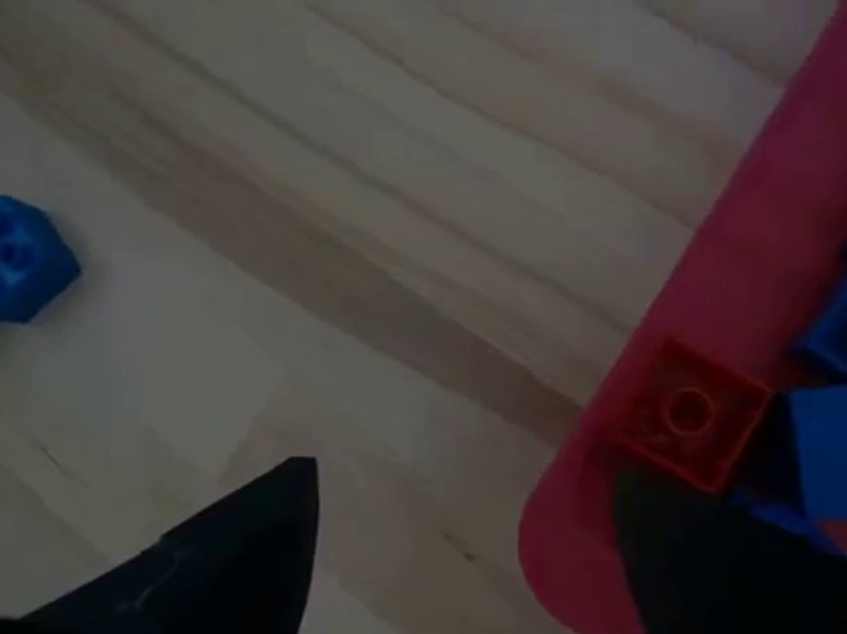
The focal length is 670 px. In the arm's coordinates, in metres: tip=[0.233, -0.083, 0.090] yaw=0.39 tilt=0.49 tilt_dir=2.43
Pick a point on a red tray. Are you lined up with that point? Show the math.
Red tray: at (760, 272)
Spot straight below the gripper: (520, 452)
Error right in the image: about 0.072 m
Error up in the image: about 0.054 m
Image right, in the arm's axes = (cos(yaw), sin(yaw)) = (cos(0.39), sin(0.39)) = (0.925, 0.380)
Image up, in the arm's axes = (-sin(yaw), cos(yaw)) = (-0.380, 0.925)
Move = error right * image right + error up * image up = 0.072 * (0.925, 0.380) + 0.054 * (-0.380, 0.925) = (0.046, 0.077) m
Target = tip + move = (0.233, -0.083) + (0.046, 0.077) = (0.279, -0.006) m
Distance to move = sqrt(0.046^2 + 0.077^2) = 0.090 m
Lined up (within 0.02 m)? 0.090 >= 0.02, so no
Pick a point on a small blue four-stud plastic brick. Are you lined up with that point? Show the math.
Small blue four-stud plastic brick: at (11, 257)
Spot straight below the gripper: (520, 452)
Error right in the image: about -0.171 m
Error up in the image: about 0.066 m
Image right, in the arm's axes = (cos(yaw), sin(yaw)) = (cos(0.39), sin(0.39)) = (0.925, 0.380)
Image up, in the arm's axes = (-sin(yaw), cos(yaw)) = (-0.380, 0.925)
Move = error right * image right + error up * image up = -0.171 * (0.925, 0.380) + 0.066 * (-0.380, 0.925) = (-0.183, -0.004) m
Target = tip + move = (0.233, -0.083) + (-0.183, -0.004) = (0.050, -0.087) m
Distance to move = sqrt((-0.183)^2 + (-0.004)^2) = 0.183 m
Lined up (within 0.02 m)? 0.183 >= 0.02, so no
